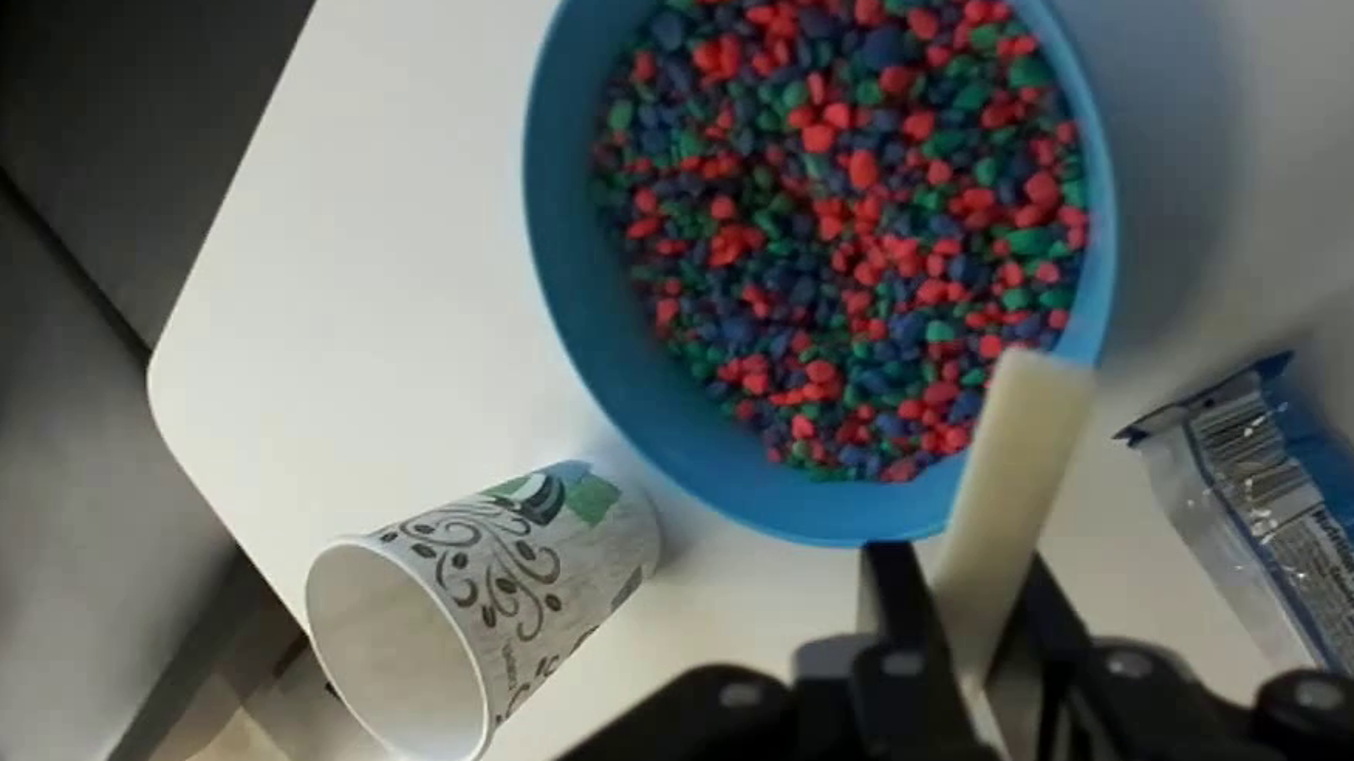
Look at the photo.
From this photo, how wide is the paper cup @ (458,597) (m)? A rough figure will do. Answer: About 0.07 metres, judging by the image.
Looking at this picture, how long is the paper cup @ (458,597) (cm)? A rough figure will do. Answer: Around 12 centimetres, longest side.
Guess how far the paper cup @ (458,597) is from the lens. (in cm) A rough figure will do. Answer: 36 centimetres, roughly.
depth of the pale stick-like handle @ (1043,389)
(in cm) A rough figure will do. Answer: Maybe 14 centimetres.
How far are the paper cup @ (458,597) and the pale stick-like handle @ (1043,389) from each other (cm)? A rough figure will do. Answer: 26 centimetres or so.
